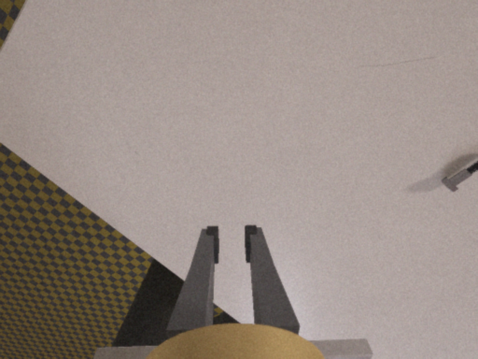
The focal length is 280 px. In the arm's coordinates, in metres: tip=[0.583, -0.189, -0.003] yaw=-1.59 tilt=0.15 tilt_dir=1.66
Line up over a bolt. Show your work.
Bolt: pixel (460, 177)
Where the gripper would land: (242, 181)
Gap right in the image ≈ 0.138 m
Gap up in the image ≈ 0.018 m
Image right, in the arm's axes = (cos(yaw), sin(yaw)) = (cos(-1.59), sin(-1.59)) = (-0.019, -1.000)
Image up, in the arm's axes = (-sin(yaw), cos(yaw)) = (1.000, -0.019)
Move = gap right × image right + gap up × image up = 0.138 × (-0.019, -1.000) + 0.018 × (1.000, -0.019) = (0.015, -0.138) m
Target = tip + move = (0.583, -0.189) + (0.015, -0.138) = (0.598, -0.327) m
Length of the move = √(0.015² + (-0.138)²) = 0.139 m
Lined up to begin with (within 0.02 m)? 0.139 ≥ 0.02, so no
